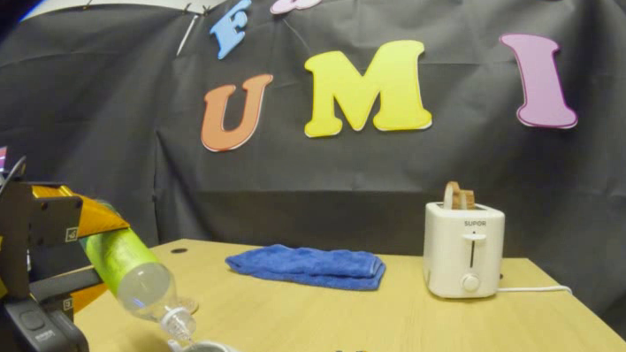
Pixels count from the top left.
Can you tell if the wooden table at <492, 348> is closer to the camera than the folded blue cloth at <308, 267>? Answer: Yes
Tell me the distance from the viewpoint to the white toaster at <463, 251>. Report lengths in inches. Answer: Approximately 14.7 inches
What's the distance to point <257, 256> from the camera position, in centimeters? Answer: Approximately 63.8 centimeters
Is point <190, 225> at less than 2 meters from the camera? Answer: Yes
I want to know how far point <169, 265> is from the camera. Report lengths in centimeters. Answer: Approximately 64.1 centimeters
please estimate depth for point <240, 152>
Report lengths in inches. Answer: Approximately 36.0 inches
